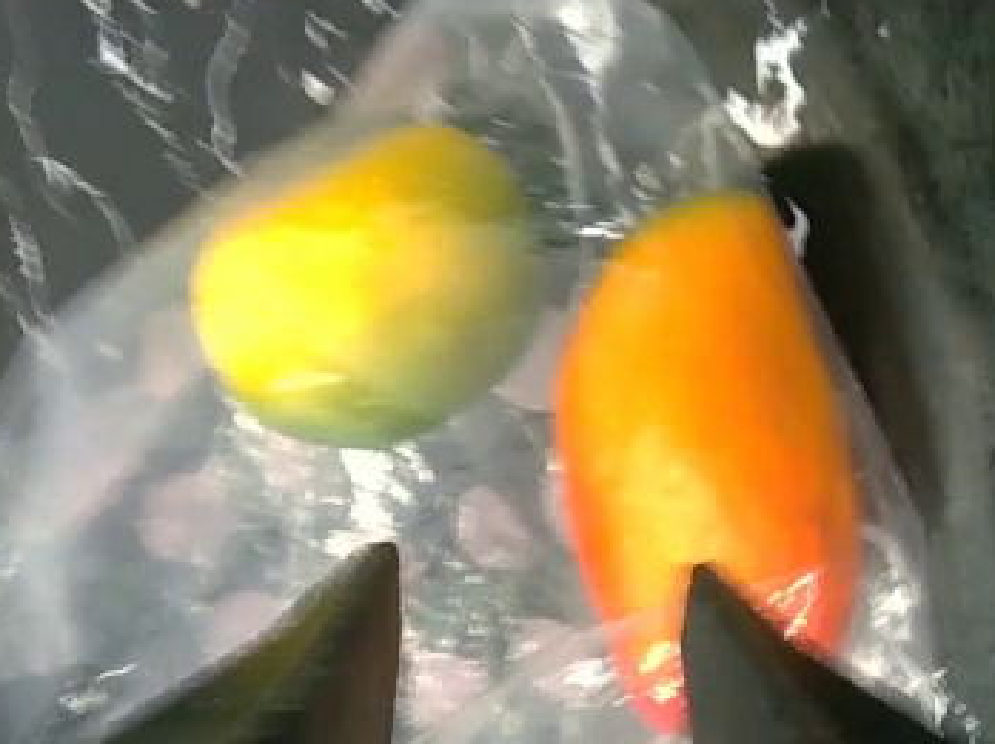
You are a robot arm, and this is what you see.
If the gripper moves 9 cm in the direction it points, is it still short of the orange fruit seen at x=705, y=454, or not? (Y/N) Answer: N.
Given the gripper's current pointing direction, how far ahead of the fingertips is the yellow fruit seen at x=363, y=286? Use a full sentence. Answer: The forward offset of the yellow fruit seen at x=363, y=286 from the gripper's fingertips along the gripper's axis is 3.1 in.
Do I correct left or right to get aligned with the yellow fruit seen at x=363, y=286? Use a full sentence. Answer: Relative to my fingers, the yellow fruit seen at x=363, y=286 is on my left.
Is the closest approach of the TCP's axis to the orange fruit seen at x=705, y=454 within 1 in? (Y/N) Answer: N.
